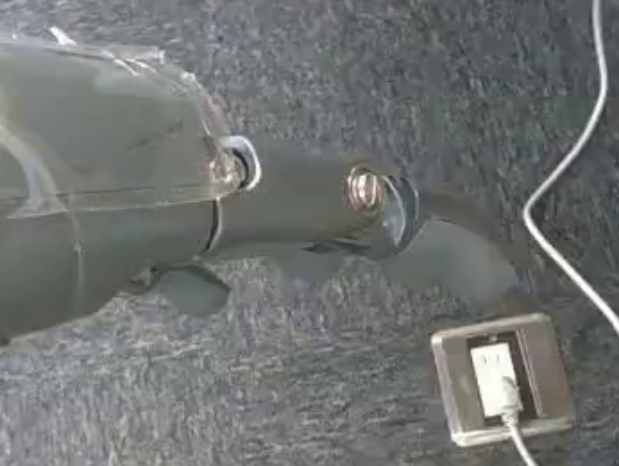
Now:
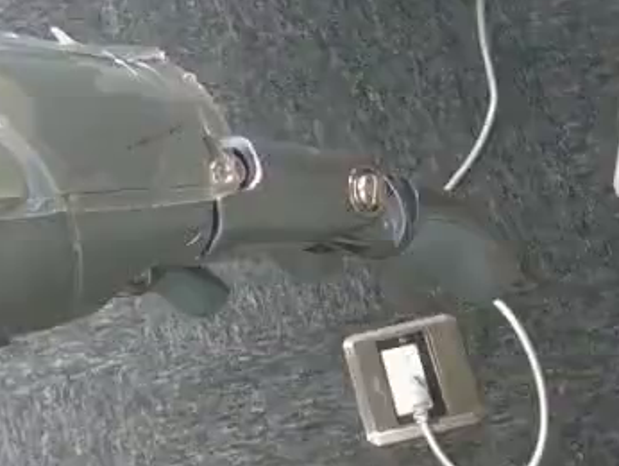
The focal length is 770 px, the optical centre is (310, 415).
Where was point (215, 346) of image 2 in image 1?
[298, 335]
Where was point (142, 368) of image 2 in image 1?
[223, 353]
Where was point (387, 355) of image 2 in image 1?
[476, 353]
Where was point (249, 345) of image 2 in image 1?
[334, 335]
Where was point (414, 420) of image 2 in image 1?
[502, 422]
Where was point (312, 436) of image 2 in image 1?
[394, 433]
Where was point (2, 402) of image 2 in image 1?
[83, 381]
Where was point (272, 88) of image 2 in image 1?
[370, 72]
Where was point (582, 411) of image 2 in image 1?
out of view
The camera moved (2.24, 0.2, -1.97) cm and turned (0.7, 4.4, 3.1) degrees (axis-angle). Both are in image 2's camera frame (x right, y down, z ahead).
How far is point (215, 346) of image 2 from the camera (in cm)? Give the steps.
Same point in image 1: (298, 335)
Lens distortion: small
Without the rotation = (298, 335) rotated by (-0.7, -4.4, -3.1) degrees = (235, 347)
Shift in x = 235 - 215 = 20 px
Pixels from centre = 235 - 310 = -75 px
Depth = (focal length × move right - pixels from centre × move ahead) / shift = (770 × 2.24 - (-75) × (-1.97)) / 20 = (1724.8 - 147.75) / 20 = 1577.05 / 20 = 78.9 cm
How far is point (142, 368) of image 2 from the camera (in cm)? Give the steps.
Same point in image 1: (223, 353)
Lens distortion: small
Without the rotation = (223, 353) rotated by (-0.7, -4.4, -3.1) degrees = (160, 368)
Shift in x = 160 - 142 = 18 px
Pixels from centre = 160 - 310 = -150 px
Depth = (focal length × move right - pixels from centre × move ahead) / shift = (770 × 2.24 - (-150) × (-1.97)) / 18 = (1724.8 - 295.5) / 18 = 1429.3 / 18 = 79.4 cm
